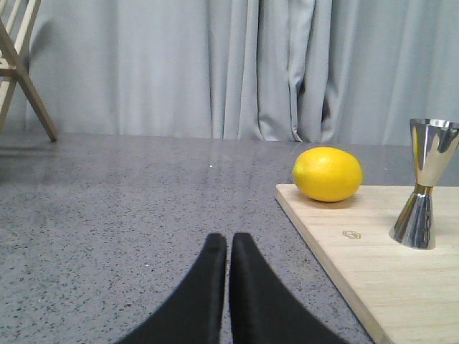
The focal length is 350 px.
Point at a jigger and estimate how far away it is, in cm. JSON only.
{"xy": [424, 184], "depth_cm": 32.6}
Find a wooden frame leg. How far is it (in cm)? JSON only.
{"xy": [22, 68], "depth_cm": 50.1}
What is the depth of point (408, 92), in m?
0.813
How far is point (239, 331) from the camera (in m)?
0.089
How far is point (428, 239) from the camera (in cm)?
33.1
